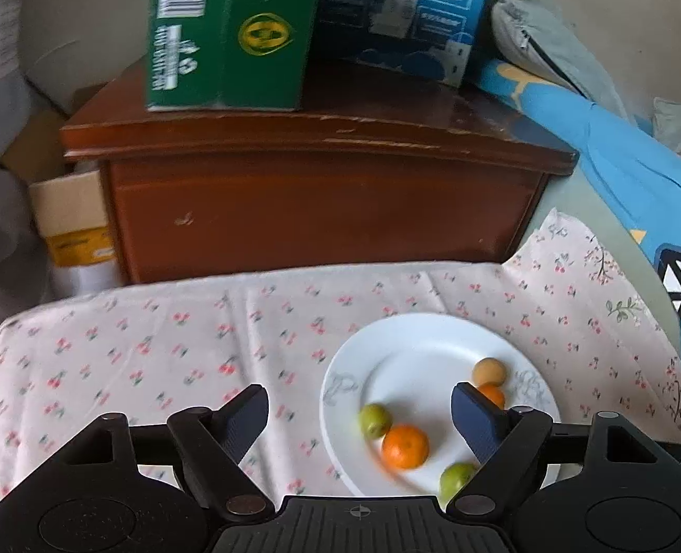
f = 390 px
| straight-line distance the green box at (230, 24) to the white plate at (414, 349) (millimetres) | 294 |
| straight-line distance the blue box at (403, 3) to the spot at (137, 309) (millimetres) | 479 |
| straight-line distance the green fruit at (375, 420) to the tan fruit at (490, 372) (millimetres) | 119 |
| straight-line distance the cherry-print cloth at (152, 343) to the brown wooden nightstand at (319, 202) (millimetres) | 189 |
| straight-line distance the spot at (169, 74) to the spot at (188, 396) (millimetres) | 234 |
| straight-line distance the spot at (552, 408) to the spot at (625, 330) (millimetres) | 115 |
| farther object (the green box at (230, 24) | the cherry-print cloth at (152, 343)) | cherry-print cloth |
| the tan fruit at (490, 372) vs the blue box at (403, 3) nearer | tan fruit |
